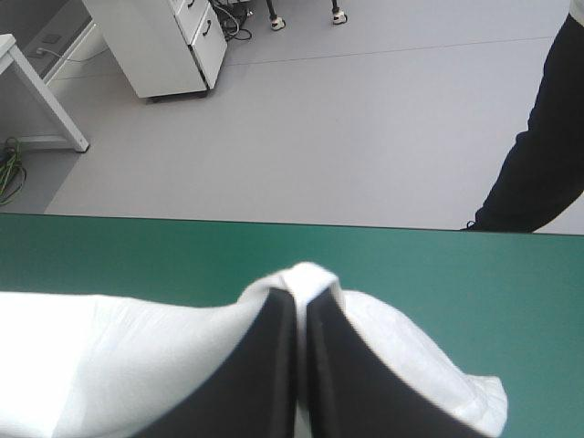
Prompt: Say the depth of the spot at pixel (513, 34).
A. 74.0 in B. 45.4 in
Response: A

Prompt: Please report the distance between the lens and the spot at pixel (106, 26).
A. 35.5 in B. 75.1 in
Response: B

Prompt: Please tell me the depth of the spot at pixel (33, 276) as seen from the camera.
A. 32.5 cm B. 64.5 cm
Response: B

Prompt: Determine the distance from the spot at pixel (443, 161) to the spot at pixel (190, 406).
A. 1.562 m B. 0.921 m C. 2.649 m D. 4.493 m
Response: A

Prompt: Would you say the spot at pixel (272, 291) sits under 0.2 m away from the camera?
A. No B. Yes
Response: B

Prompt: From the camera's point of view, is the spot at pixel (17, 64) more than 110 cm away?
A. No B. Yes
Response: B

